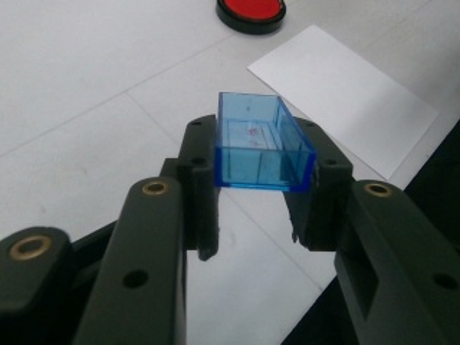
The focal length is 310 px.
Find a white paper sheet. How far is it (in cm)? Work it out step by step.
Position in the image: (371, 114)
Edge pixels: (282, 45), (413, 146)
Apparent span = sqrt((413 - 282)^2 + (146 - 45)^2) = 165 px
Real span: about 14.7 cm
Distance from the camera = focal length * real span / apparent span = 310 * 14.7 / 165 = 27.6 cm
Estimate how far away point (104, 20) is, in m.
0.276
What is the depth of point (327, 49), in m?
0.302
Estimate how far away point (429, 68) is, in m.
0.312
